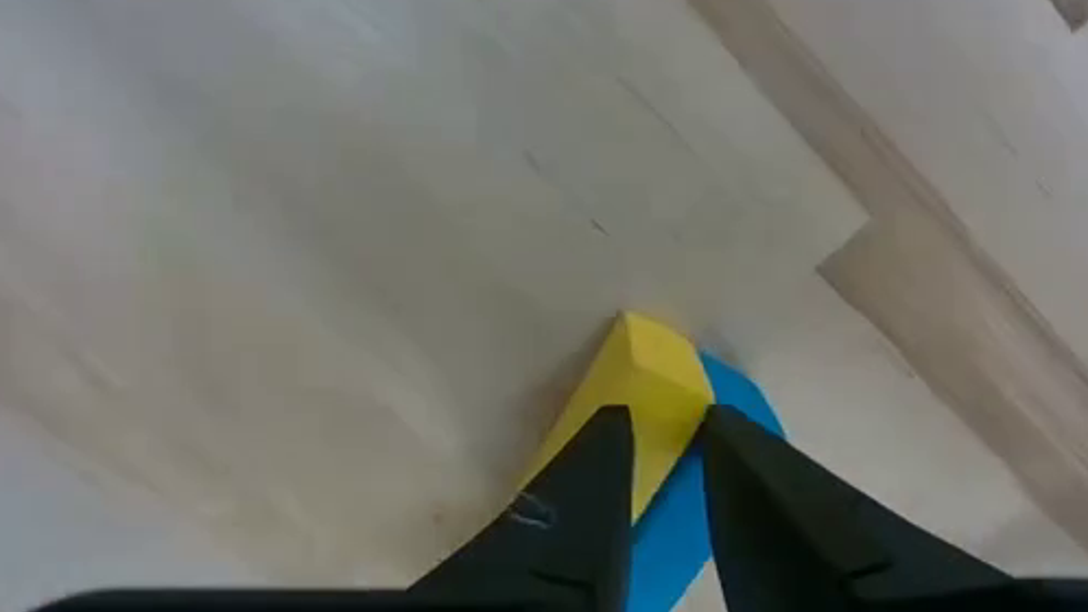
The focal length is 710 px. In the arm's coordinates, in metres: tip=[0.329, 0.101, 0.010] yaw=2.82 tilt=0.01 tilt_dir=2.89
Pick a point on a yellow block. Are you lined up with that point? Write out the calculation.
Yellow block: at (647, 377)
Where the gripper would land: (681, 431)
Gap right in the image ≈ -0.005 m
Gap up in the image ≈ 0.009 m
Image right, in the arm's axes = (cos(yaw), sin(yaw)) = (cos(2.82), sin(2.82)) = (-0.949, 0.316)
Image up, in the arm's axes = (-sin(yaw), cos(yaw)) = (-0.316, -0.949)
Move = gap right × image right + gap up × image up = -0.005 × (-0.949, 0.316) + 0.009 × (-0.316, -0.949) = (0.002, -0.010) m
Goal = tip + move = (0.329, 0.101) + (0.002, -0.010) = (0.331, 0.091) m
Length of the move = √(0.002² + (-0.010)²) = 0.010 m
Lined up (within 0.02 m)? 0.010 < 0.02, so yes
